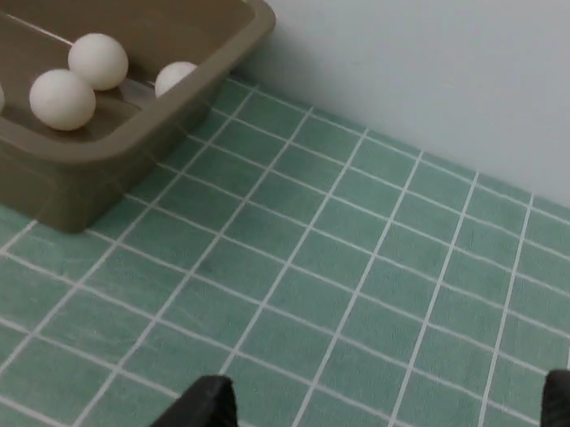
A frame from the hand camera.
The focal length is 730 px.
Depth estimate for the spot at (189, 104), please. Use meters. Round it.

Around 0.43 meters.

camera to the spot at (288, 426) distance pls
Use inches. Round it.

Around 15 inches.

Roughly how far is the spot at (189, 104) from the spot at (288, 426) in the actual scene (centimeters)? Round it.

Estimated: 19 centimeters.

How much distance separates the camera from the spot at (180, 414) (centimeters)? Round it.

It's roughly 10 centimeters from the lens.

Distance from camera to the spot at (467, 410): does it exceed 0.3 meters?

Yes

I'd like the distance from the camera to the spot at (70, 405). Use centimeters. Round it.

Somewhere near 37 centimeters.

